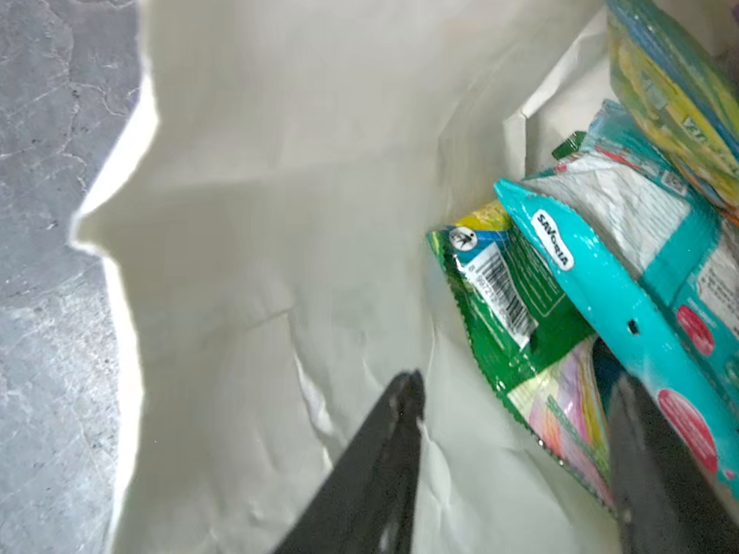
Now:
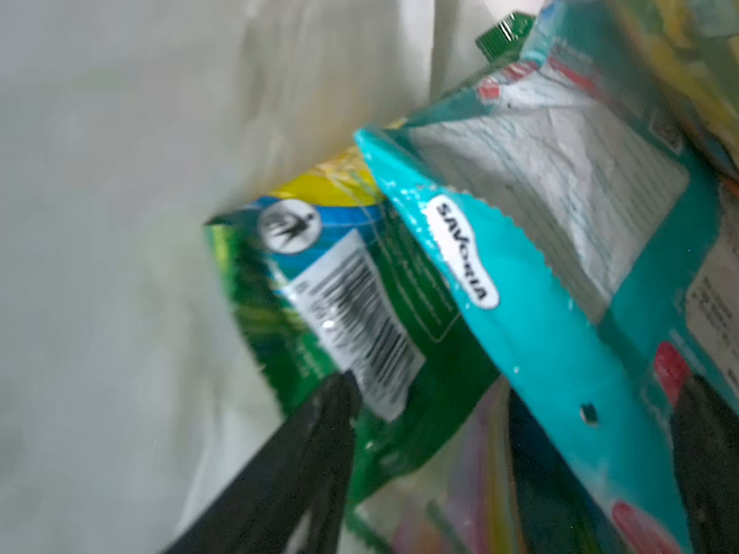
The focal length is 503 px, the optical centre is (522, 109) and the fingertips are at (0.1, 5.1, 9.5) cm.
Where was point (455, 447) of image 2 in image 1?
[561, 366]
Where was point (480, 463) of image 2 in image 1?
[577, 378]
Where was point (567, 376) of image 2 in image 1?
[618, 306]
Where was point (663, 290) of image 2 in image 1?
[679, 272]
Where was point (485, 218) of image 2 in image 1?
[563, 213]
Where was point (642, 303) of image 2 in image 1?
[664, 275]
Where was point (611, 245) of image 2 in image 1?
[640, 243]
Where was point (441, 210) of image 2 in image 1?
[539, 219]
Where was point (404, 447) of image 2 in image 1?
[530, 362]
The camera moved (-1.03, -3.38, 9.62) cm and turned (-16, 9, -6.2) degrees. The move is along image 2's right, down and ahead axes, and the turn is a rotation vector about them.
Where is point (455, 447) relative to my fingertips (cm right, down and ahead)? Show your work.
In image 1: (561, 366)
Lens distortion: small
With the camera's turn undone = (561, 366) rotated by (16, -9, 6.2) degrees = (463, 206)
Shift in y = 206 - 447 = -241 px
Pixels from centre = 206 - 109 = 97 px
Depth = (focal length * move down - pixels from centre * move ahead) / shift = (503 * (-3.38) - 97 * 9.62) / (-241) = (-1700.14 - 933.14) / (-241) = -2633.28 / (-241) = 10.9 cm
Right of the camera: about -1.4 cm
Down from the camera: about 6.8 cm
Offset = (right, down, depth) - fingertips = (-1.4, 6.8, 10.9) - (0.1, 5.1, 9.5) = (-1.5, 1.7, 1.4) cm
Is that point where the fingertips would close? no
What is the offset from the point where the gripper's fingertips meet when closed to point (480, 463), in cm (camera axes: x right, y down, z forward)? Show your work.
In image 1: (577, 378)
Lens distortion: small
With the camera's turn undone = (577, 378) rotated by (16, -9, 6.2) degrees = (477, 217)
Shift in y = 217 - 463 = -246 px
Pixels from centre = 217 - 109 = 108 px
Depth = (focal length * move down - pixels from centre * move ahead) / shift = (503 * (-3.38) - 108 * 9.62) / (-246) = (-1700.14 - 1038.96) / (-246) = -2739.1 / (-246) = 11.1 cm
Right of the camera: about -0.9 cm
Down from the camera: about 7.3 cm
Offset = (right, down, depth) - fingertips = (-0.9, 7.3, 11.1) - (0.1, 5.1, 9.5) = (-1.0, 2.2, 1.6) cm
Is that point where the fingertips would close? no
